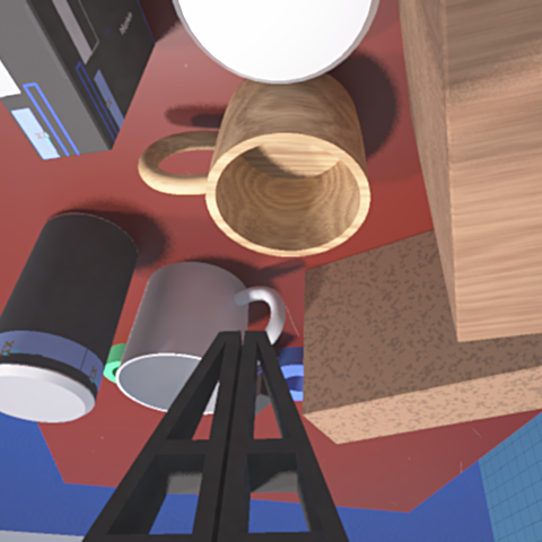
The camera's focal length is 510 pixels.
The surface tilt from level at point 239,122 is 89°.
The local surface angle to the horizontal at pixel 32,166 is 0°.
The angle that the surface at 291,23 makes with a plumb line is 90°.
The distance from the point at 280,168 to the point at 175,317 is 12 cm.
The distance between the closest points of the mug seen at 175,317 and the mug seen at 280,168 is 7 cm.
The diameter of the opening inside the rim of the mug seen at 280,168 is 7 cm.
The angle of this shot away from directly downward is 50°.
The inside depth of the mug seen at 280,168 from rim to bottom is 6 cm.
